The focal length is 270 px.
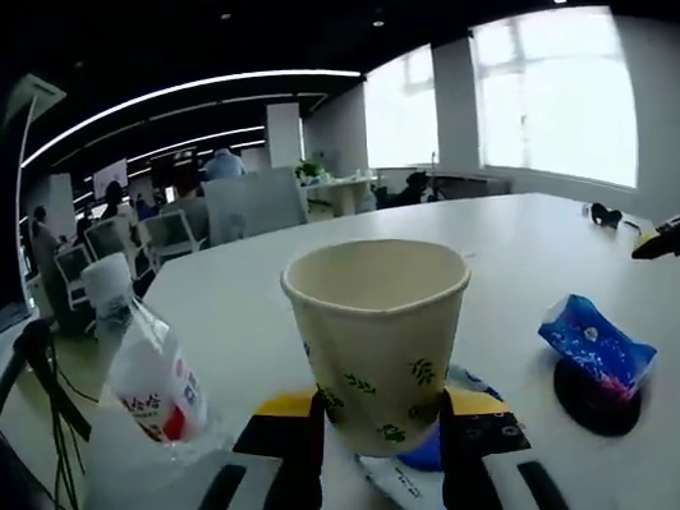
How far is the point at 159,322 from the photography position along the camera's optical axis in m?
0.133

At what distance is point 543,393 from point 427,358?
0.212 m

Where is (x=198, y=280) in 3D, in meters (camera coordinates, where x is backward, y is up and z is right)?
(-0.576, -0.053, -0.335)

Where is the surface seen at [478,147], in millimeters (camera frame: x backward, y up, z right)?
(-2471, 1191, 1443)

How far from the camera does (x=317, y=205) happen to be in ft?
17.332

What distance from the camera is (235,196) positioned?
110.4 centimetres

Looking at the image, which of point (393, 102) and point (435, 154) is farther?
point (393, 102)

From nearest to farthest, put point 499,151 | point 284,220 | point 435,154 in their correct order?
point 284,220 → point 499,151 → point 435,154

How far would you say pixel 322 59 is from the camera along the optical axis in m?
3.621

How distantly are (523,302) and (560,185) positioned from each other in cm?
227.9

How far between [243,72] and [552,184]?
4098 mm

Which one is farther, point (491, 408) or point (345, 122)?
point (345, 122)

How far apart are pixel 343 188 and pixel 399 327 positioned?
4.126 meters

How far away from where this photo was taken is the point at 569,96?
141.6 cm

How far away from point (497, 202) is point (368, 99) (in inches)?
151.32

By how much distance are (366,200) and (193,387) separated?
2688 millimetres

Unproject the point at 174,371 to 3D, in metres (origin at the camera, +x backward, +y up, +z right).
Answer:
(-0.124, -0.063, -0.098)

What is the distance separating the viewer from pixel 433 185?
9.264 feet

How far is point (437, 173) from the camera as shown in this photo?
9.450 feet

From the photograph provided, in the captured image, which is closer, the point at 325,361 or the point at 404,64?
the point at 325,361

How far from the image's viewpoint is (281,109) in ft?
16.947

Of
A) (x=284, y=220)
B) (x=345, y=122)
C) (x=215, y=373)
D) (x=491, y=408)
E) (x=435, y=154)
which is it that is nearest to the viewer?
(x=491, y=408)

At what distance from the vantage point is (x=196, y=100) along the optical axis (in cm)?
384.6
